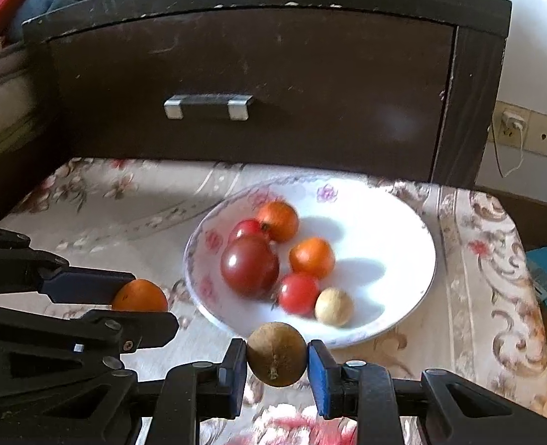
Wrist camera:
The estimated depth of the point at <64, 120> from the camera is 0.429 m.
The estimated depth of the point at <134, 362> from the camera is 0.233 m.
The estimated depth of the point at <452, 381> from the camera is 0.078 m.
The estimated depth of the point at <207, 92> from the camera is 0.360 m.
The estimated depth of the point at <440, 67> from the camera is 0.281 m.
